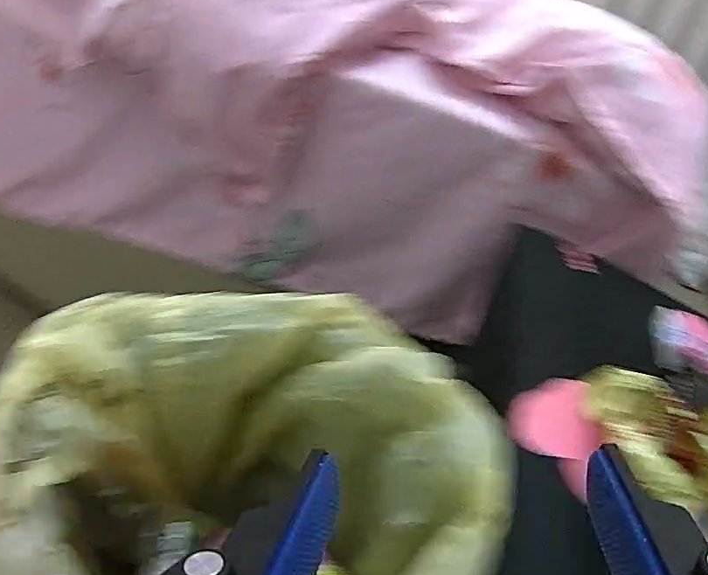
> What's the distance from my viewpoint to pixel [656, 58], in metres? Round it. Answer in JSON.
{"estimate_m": 0.40}
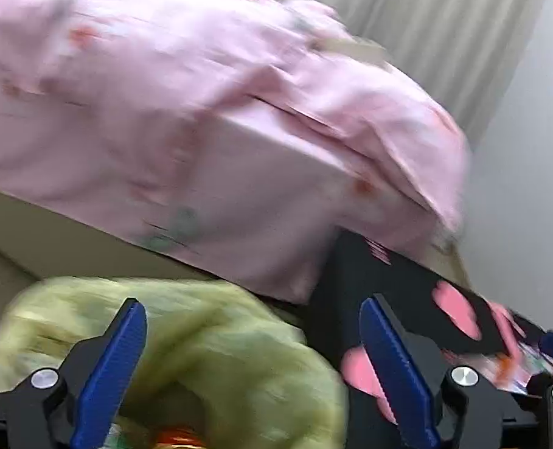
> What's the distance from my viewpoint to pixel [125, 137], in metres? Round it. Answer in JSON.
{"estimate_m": 0.43}
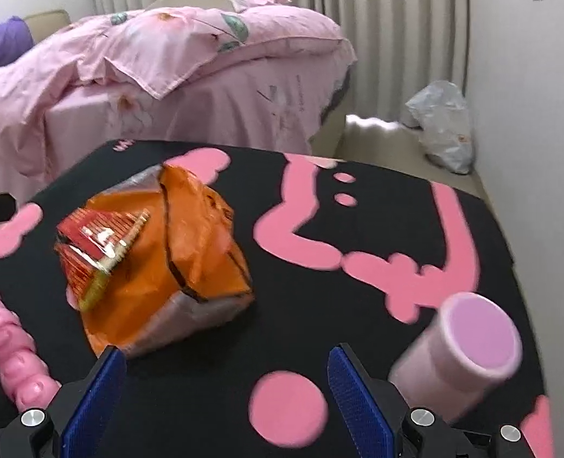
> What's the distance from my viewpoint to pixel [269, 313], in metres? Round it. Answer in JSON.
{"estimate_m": 0.22}
